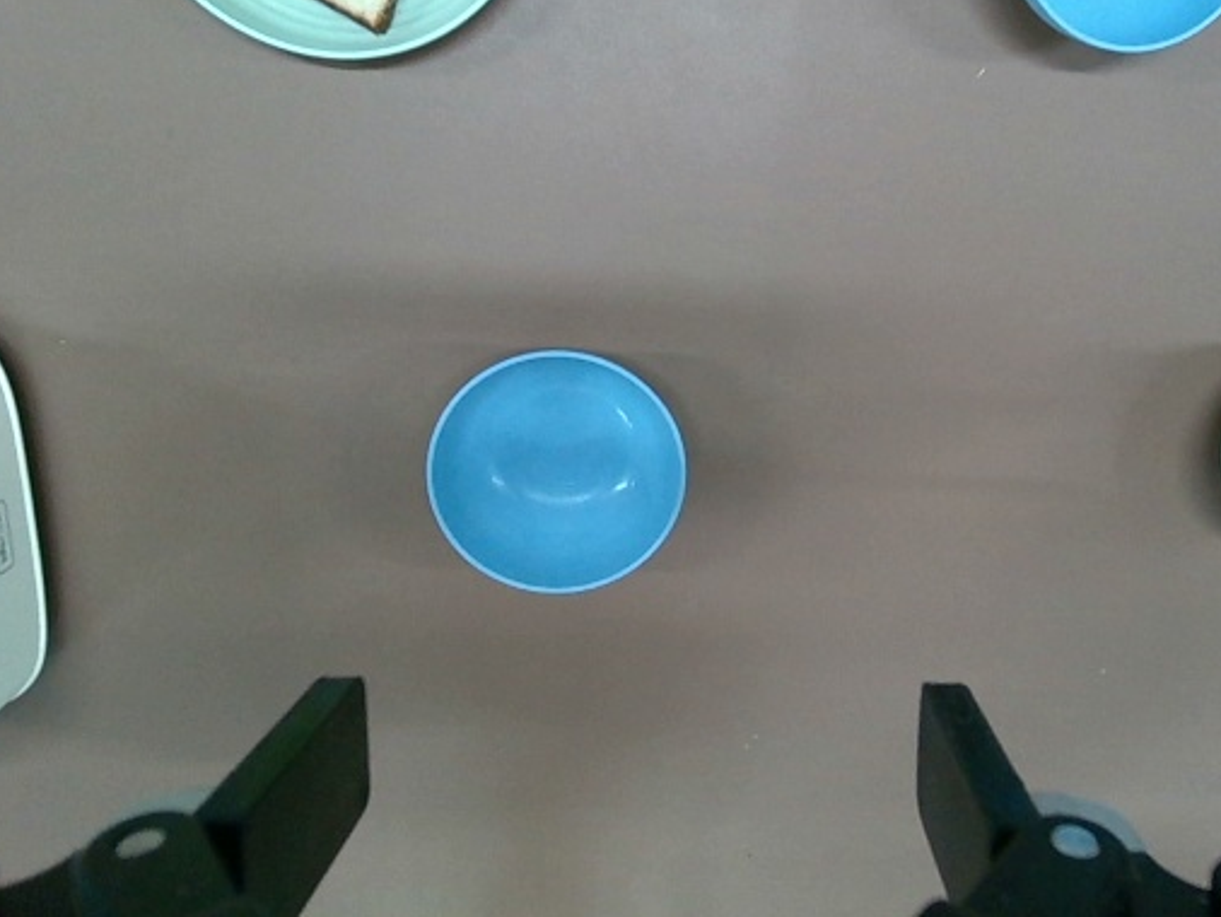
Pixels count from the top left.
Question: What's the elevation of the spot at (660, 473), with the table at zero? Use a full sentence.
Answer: The spot at (660, 473) is 2.3 centimetres above the table.

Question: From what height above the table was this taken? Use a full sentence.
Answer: The camera is 51.6 centimetres above the table.

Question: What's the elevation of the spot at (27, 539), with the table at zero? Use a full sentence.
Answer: Relative to the table, the height of the spot at (27, 539) is 1.5 centimetres.

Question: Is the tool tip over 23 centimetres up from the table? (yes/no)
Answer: Yes

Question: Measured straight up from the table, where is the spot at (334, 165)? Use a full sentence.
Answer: The spot at (334, 165) is 0.0 centimetres above the table.

